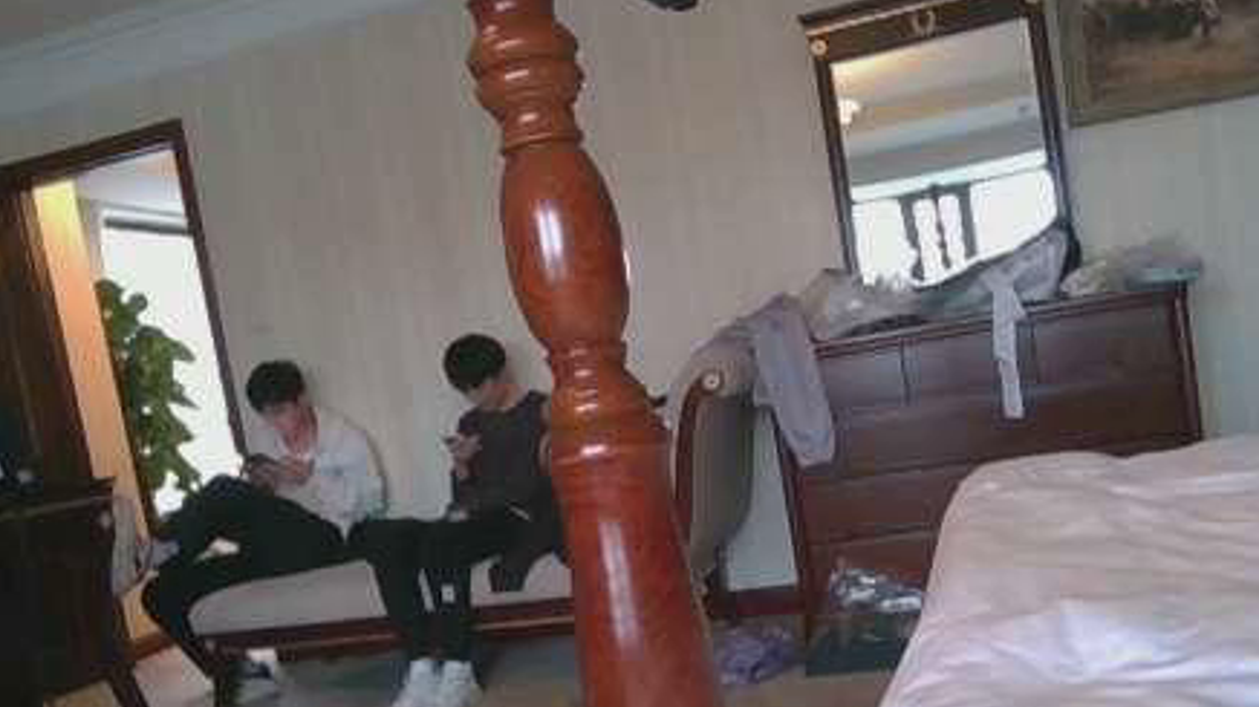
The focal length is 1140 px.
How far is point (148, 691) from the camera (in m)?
4.278
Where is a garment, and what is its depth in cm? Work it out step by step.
Position in the image: (275, 535)
Opposite edges: (162, 624), (289, 503)
Size in the image = √((289 − 162)² + (624 − 503)²) = 175 px
Actual size ≈ 55.5 cm
Depth = focal length × actual size ÷ size in the image = 1140 × 55.5 ÷ 175 = 361.5 cm
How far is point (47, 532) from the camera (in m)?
3.121
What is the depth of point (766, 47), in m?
3.676
